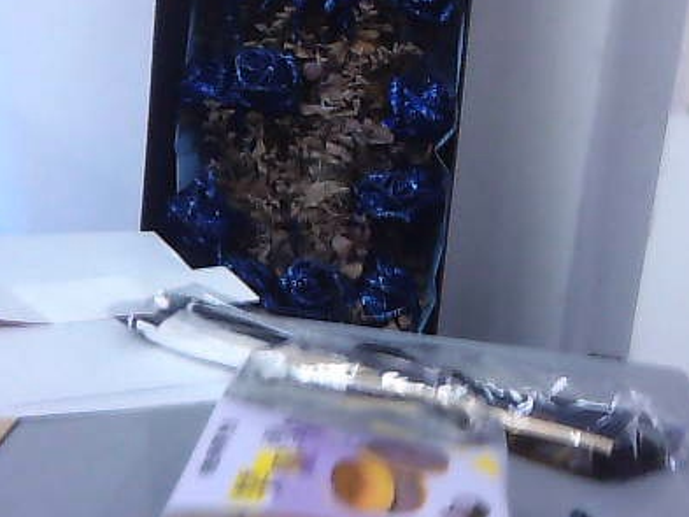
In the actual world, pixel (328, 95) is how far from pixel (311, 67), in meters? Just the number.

0.024

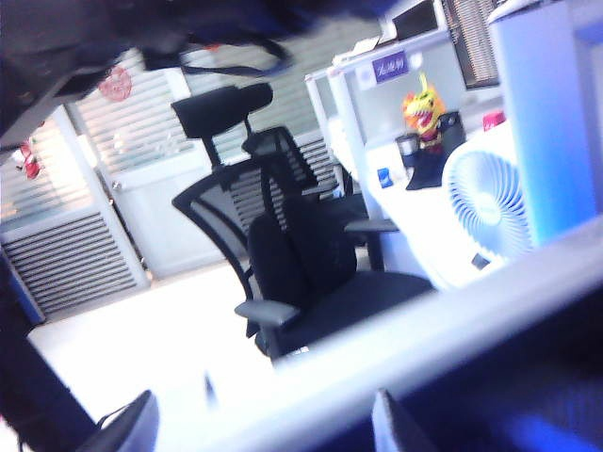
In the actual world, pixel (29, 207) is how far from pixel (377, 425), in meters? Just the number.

3.862

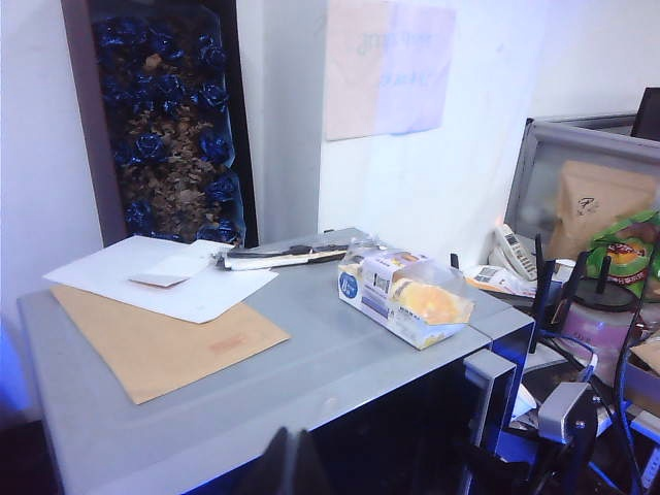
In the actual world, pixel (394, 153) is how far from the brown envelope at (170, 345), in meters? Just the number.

0.595

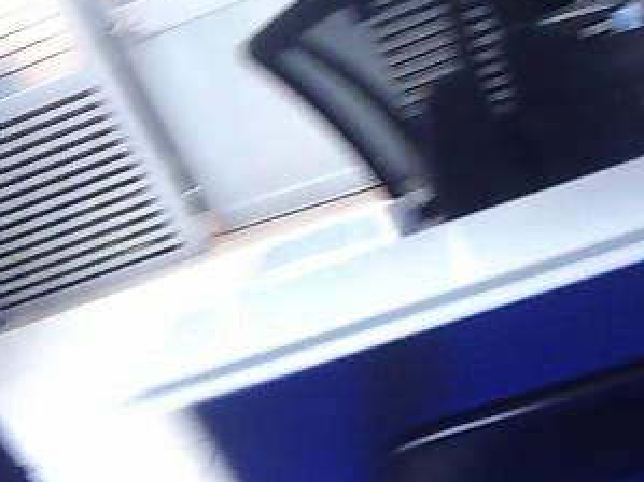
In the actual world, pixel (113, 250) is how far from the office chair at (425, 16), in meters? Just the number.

2.503

